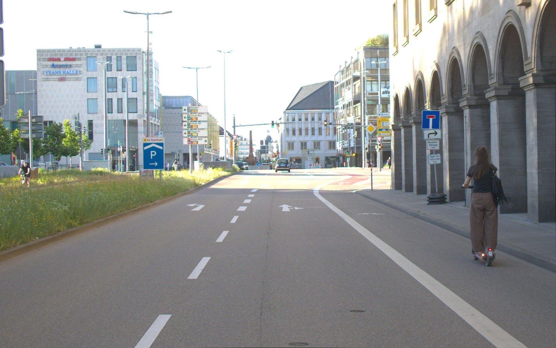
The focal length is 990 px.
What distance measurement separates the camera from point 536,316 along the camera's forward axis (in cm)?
999

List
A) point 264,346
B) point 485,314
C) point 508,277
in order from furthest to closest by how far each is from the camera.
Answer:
1. point 508,277
2. point 485,314
3. point 264,346

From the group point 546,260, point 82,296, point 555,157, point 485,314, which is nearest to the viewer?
point 485,314

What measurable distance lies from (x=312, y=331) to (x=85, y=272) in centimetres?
532

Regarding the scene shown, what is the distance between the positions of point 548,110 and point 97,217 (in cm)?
1007

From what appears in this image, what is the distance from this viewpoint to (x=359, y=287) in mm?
12099

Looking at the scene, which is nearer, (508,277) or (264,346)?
(264,346)

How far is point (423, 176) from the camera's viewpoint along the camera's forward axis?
1567 inches

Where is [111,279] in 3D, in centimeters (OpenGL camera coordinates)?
(-210, -138, -1264)

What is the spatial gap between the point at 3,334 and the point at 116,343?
1.11m

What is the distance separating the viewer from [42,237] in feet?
56.1

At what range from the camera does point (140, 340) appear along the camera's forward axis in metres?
8.44

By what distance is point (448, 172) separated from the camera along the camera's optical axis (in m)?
35.8

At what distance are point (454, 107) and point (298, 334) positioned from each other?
23938mm

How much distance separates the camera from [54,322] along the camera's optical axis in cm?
931

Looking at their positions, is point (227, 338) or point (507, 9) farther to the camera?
point (507, 9)

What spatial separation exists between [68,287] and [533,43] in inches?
538

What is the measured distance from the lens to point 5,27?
668 inches

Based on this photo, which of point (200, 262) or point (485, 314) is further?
point (200, 262)

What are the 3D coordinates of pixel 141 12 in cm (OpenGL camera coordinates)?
(-643, 746, -4737)

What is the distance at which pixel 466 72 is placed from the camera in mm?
31502

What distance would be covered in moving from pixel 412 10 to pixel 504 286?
31296 millimetres

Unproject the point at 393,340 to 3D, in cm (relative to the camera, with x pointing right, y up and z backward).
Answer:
(102, -146, -858)
